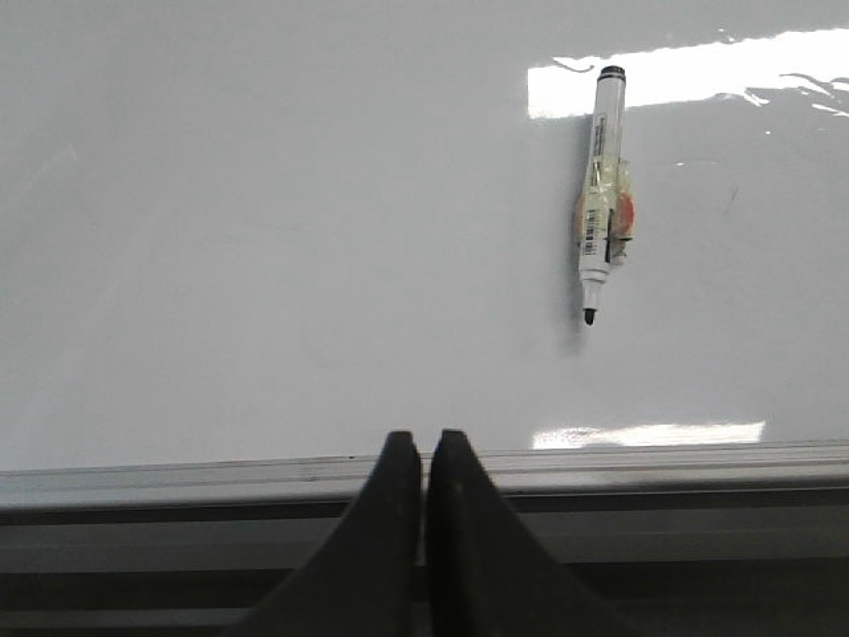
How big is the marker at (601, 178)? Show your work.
True size ≈ 13.6 cm
Opposite edges: (586, 322), (613, 66)
Size in the image = √((613 − 586)² + (322 − 66)²) = 257 px
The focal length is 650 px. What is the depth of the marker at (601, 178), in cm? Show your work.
Distance from the camera = focal length × true size ÷ size in the image = 650 × 13.6 ÷ 257 = 34.4 cm
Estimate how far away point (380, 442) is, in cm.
32.5
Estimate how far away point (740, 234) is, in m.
0.34
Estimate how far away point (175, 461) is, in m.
0.33
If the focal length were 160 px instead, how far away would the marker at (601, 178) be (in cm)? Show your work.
Distance from the camera = focal length × true size ÷ size in the image = 160 × 13.6 ÷ 257 = 8.5 cm
